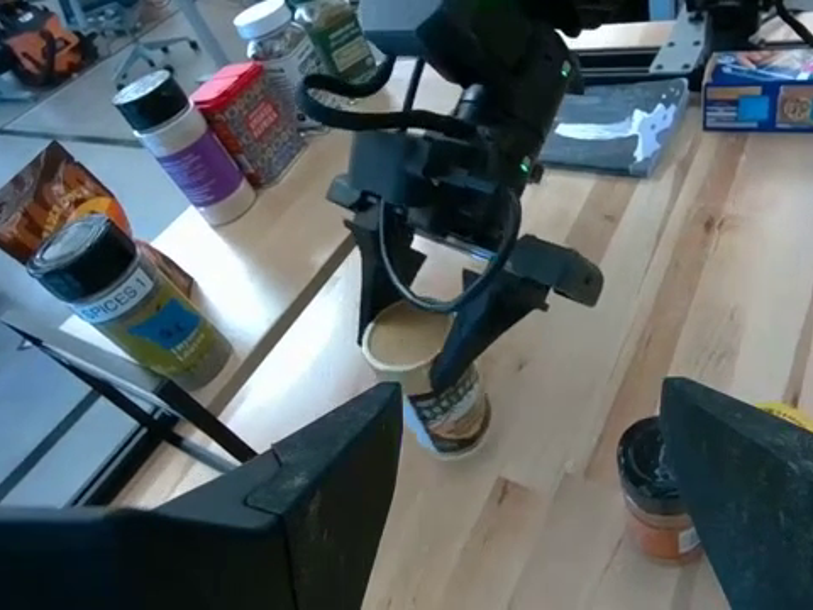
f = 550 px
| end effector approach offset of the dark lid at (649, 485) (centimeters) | 12.2 |
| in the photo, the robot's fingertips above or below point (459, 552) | above |
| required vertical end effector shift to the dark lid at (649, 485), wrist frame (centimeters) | down 11.3 |
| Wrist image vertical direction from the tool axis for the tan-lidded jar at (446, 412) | down |
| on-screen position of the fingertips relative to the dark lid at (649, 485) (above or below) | above |
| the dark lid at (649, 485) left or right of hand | right |
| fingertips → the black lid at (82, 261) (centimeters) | 24.6 |
